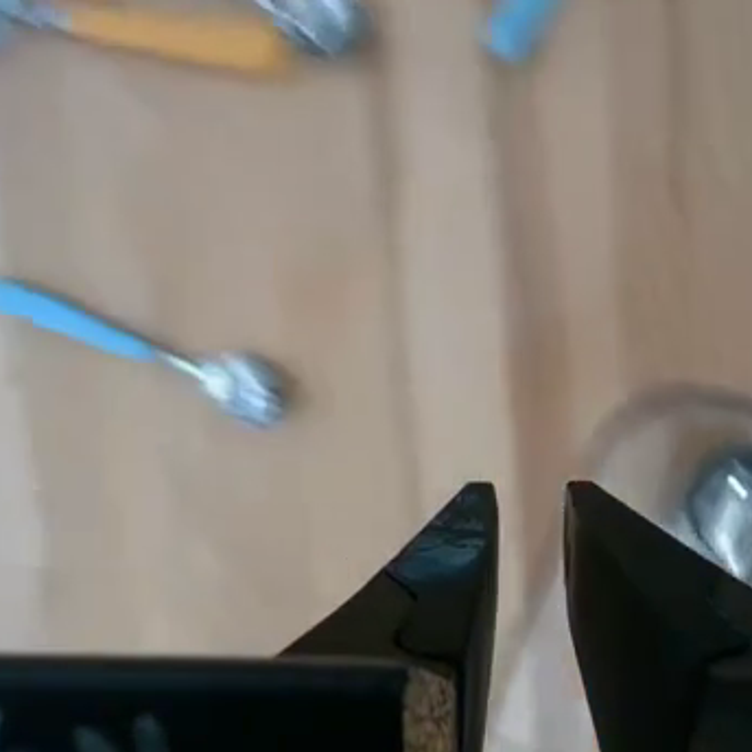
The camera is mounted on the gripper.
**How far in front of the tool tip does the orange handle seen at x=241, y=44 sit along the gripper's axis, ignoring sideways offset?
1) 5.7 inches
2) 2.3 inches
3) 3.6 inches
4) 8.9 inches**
4) 8.9 inches

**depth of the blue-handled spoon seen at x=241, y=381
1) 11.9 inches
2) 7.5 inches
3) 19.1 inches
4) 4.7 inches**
1) 11.9 inches

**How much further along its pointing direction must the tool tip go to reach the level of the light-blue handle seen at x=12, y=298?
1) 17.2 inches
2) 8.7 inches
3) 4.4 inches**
2) 8.7 inches

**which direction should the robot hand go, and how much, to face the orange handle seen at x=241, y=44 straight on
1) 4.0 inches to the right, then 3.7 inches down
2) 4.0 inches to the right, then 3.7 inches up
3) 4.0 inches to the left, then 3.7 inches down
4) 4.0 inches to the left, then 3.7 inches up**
4) 4.0 inches to the left, then 3.7 inches up

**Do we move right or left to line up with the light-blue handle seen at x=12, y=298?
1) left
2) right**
1) left

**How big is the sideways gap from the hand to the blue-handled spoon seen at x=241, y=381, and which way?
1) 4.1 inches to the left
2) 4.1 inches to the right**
1) 4.1 inches to the left

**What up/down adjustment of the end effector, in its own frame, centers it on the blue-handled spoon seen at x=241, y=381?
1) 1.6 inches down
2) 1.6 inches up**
1) 1.6 inches down

